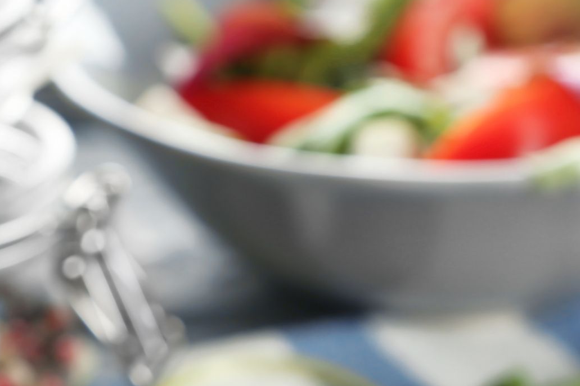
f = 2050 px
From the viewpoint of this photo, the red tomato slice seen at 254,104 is sixty-four centimetres away.
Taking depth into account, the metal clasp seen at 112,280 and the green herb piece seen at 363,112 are twelve centimetres apart.
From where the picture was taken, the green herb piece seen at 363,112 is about sixty centimetres away.
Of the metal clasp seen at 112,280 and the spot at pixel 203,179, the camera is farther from the spot at pixel 203,179.
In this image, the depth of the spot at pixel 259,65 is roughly sixty-six centimetres.
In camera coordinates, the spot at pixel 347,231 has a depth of fifty-nine centimetres.
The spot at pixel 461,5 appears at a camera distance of sixty-seven centimetres.
